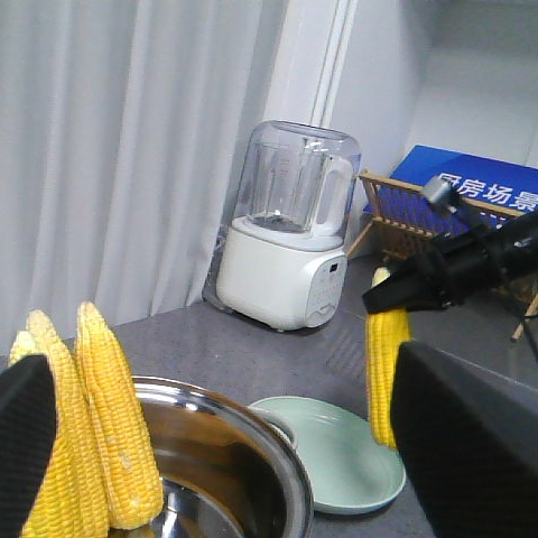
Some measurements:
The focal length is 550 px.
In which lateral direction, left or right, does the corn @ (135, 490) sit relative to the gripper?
left
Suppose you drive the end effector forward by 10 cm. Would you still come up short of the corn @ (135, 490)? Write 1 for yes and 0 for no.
1
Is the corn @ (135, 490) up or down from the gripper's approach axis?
down
